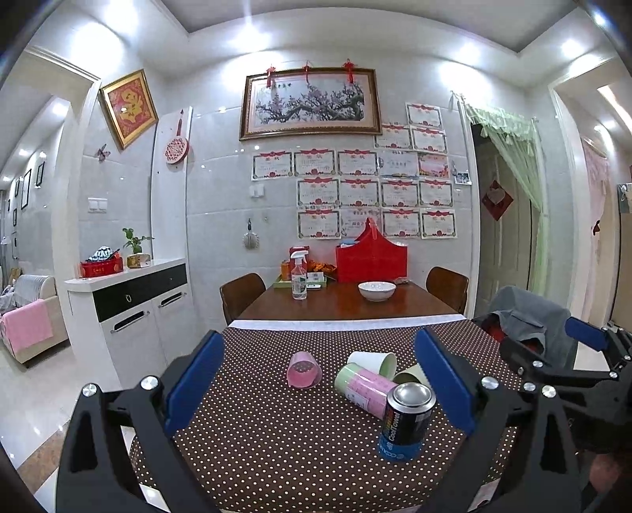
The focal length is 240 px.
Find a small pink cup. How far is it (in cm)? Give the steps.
Location: (303, 370)
Edges: (286, 370), (321, 370)
Size in pixels = 321 − 286 = 35 px
Real size ≈ 6.9 cm
Distance = focal length × real size ÷ size in pixels = 240 × 6.9 ÷ 35 = 47.3 cm
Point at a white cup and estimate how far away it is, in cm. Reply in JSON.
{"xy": [372, 362], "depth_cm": 44.4}
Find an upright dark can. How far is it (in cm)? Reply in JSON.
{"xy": [407, 420], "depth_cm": 23.7}
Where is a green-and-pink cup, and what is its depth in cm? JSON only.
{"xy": [365, 388], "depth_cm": 36.6}
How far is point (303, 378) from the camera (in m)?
0.47
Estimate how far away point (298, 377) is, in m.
0.47
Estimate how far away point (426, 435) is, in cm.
29.2
